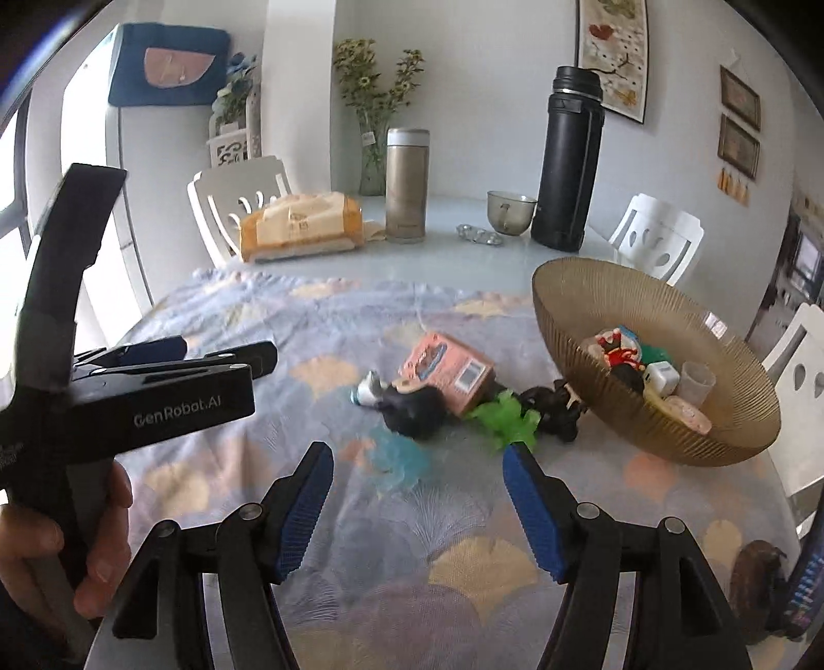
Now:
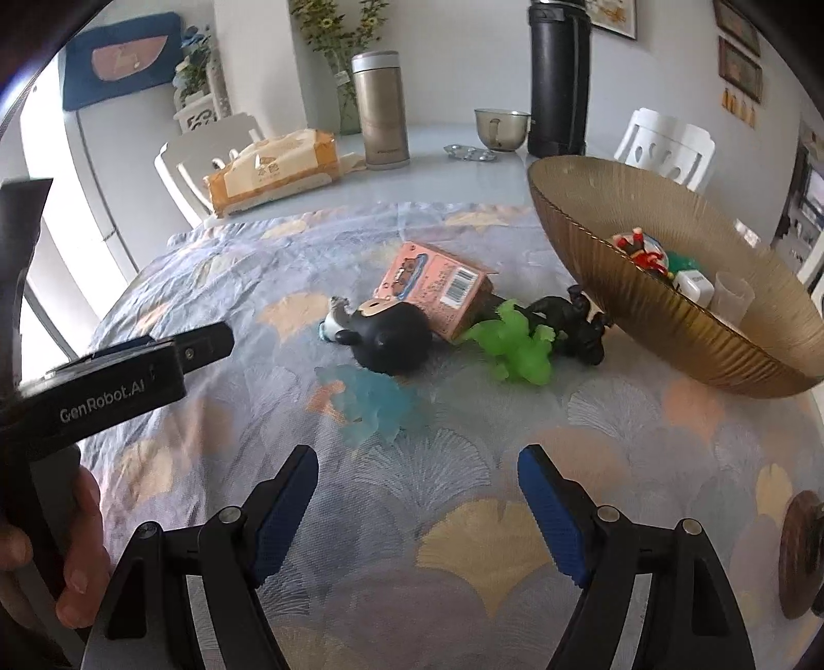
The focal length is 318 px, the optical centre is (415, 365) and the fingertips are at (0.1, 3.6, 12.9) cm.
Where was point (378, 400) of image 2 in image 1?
[404, 458]
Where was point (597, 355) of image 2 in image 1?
[572, 434]
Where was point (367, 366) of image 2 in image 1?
[395, 430]
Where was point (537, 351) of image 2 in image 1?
[526, 429]
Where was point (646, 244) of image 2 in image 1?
[623, 341]
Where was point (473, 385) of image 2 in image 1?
[475, 452]
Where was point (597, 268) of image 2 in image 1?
[577, 367]
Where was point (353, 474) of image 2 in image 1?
[378, 512]
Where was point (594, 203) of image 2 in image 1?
[584, 301]
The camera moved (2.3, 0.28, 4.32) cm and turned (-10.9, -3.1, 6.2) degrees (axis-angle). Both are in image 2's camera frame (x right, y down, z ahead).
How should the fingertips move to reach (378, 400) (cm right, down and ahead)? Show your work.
Match in image 1: (404, 458)
Lens distortion: small
Without the rotation = (404, 458) rotated by (10.9, 3.1, -6.2) degrees = (428, 395)
Shift in x = 428 - 378 = 50 px
Pixels from centre = 428 - 415 = 13 px
Depth = (focal length * move right - pixels from centre * move ahead) / shift = (318 * 2.3 - 13 * 4.32) / 50 = (731.4 - 56.16) / 50 = 675.24 / 50 = 13.5 cm
Right of the camera = (x - centre x) * depth / focal length = (378 - 415) * 13.5 / 318 = -1.6 cm
Down from the camera = (y - centre y) * depth / focal length = (400 - 365) * 13.5 / 318 = 1.5 cm
Offset = (right, down, depth) - fingertips = (-1.6, 1.5, 13.5) - (0.1, 3.6, 12.9) = (-1.7, -2.1, 0.6) cm
Between the fingers? no
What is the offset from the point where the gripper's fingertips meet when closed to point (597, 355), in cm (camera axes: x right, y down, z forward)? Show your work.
Match in image 1: (572, 434)
Lens distortion: too large to triangulate
Depth by eye: about 14.6 cm
Right of the camera: about 9.5 cm
Down from the camera: about -0.5 cm
Offset = (right, down, depth) - fingertips = (9.5, -0.5, 14.6) - (0.1, 3.6, 12.9) = (9.4, -4.1, 1.7) cm
Between the fingers? no
